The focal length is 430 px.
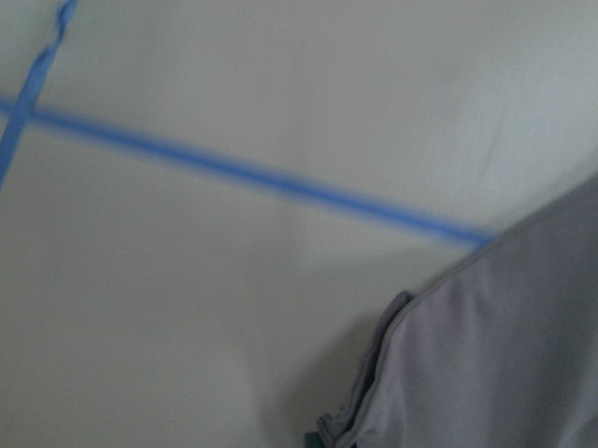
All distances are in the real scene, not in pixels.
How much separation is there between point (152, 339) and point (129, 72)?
143 millimetres

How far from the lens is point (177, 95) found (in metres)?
0.236

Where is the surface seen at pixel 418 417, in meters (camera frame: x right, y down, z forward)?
(0.059, 0.095, 0.216)

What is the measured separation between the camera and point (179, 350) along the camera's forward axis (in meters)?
0.220

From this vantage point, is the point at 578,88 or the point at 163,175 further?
the point at 578,88

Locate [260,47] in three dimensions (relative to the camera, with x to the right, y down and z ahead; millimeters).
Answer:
(-22, -101, 243)

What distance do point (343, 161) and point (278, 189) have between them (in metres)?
0.039

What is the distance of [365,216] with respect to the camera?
23.4 cm

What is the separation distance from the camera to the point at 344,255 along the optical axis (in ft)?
0.754

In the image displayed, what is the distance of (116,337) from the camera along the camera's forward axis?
219mm

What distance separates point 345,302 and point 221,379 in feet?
0.241

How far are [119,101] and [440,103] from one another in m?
0.177

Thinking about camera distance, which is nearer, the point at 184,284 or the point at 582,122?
the point at 184,284

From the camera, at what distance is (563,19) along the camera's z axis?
25.6 cm

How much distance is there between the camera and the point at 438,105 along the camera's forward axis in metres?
0.243

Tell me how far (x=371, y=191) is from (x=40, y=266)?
176 millimetres

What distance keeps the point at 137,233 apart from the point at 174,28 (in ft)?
0.382

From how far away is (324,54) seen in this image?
0.245 metres

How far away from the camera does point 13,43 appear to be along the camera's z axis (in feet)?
0.767

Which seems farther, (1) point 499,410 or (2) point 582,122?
(2) point 582,122

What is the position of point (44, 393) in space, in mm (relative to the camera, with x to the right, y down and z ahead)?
(-126, 83, 214)
